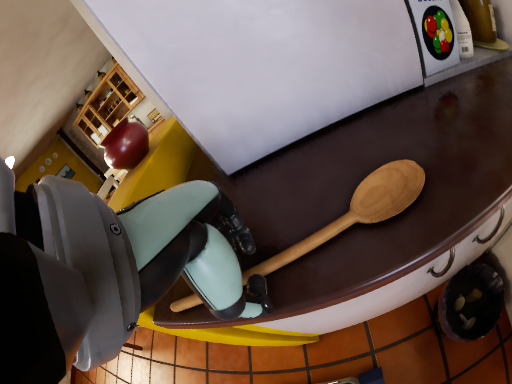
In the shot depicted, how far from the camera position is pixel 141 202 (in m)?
0.08

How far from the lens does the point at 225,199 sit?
154 mm

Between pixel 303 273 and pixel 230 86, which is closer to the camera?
pixel 303 273

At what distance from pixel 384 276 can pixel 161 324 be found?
0.809 ft

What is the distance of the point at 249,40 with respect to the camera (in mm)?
179

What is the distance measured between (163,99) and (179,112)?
0.124ft

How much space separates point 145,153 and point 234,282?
38.8 cm

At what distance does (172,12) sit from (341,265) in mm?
307

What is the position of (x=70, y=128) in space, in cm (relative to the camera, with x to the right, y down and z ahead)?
(-420.9, -144.1, 292.9)

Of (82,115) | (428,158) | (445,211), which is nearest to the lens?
(445,211)

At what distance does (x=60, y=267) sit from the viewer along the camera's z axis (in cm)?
1.4

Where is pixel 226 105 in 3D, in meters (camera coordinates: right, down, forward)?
(-0.037, -0.109, 0.233)

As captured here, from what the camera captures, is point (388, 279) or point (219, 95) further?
point (219, 95)

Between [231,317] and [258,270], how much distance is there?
7.1 cm

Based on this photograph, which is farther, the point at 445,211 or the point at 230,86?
the point at 230,86

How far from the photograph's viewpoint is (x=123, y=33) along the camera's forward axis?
0.482 ft

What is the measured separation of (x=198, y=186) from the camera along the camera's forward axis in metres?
0.11

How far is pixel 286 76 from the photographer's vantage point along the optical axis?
21.1 cm

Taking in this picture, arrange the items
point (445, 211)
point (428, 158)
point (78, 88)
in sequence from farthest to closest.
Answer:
point (78, 88) → point (428, 158) → point (445, 211)

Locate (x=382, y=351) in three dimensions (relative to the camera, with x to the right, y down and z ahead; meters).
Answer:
(0.575, 0.725, 0.560)

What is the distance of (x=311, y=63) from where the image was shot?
0.20 m

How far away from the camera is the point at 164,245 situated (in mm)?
64

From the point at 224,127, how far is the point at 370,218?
206 mm
